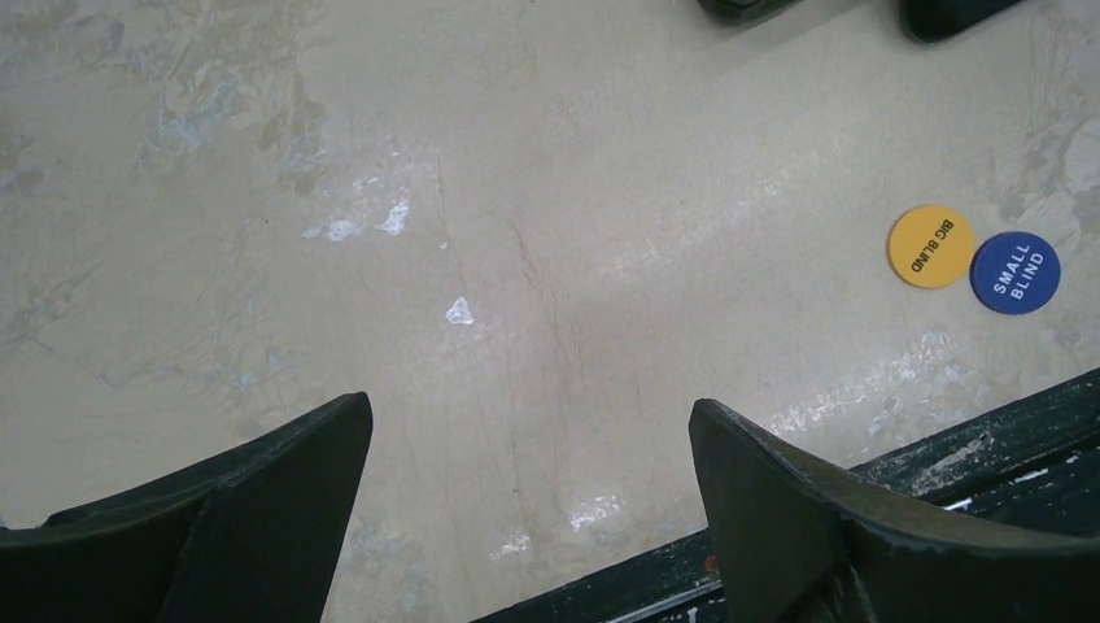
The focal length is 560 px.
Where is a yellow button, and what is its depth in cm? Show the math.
Location: (929, 234)
Endpoints: (889, 246), (973, 246)
Apparent size = 973 - 889 = 84 px
Physical size ~ 4.8 cm
Distance = focal length * physical size / apparent size = 560 * 4.8 / 84 = 32.0 cm
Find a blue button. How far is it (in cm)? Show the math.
Location: (1017, 266)
Endpoints: (970, 272), (1060, 272)
Apparent size = 1060 - 970 = 90 px
Physical size ~ 5.0 cm
Distance = focal length * physical size / apparent size = 560 * 5.0 / 90 = 31.1 cm
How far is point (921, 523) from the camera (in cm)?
6.8
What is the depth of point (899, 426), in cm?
33.0
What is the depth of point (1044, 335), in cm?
32.3
